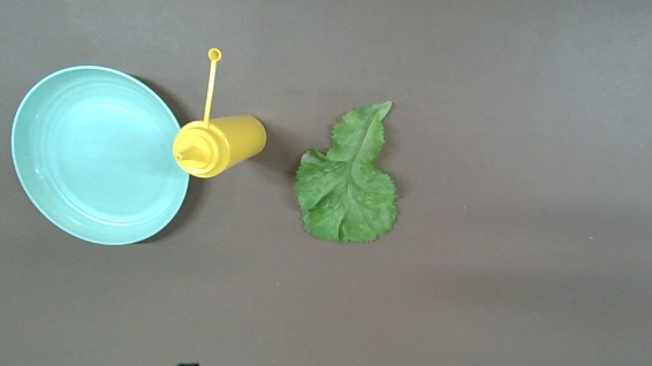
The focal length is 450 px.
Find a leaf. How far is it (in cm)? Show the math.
Pixel: (347, 196)
Edges: (341, 119), (349, 241)
Span in the image = sqrt((349 - 341)^2 + (241 - 119)^2) = 122 px
Physical span ≈ 14.1 cm
Distance = focal length * physical span / span in the image = 450 * 14.1 / 122 = 52.0 cm
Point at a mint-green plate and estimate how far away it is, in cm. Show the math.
Pixel: (93, 132)
Edges: (81, 66), (115, 244)
Span in the image = sqrt((115 - 81)^2 + (244 - 66)^2) = 181 px
Physical span ≈ 19.8 cm
Distance = focal length * physical span / span in the image = 450 * 19.8 / 181 = 49.2 cm
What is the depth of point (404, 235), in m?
0.532
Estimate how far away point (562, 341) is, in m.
0.562
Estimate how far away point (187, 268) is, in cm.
54.9
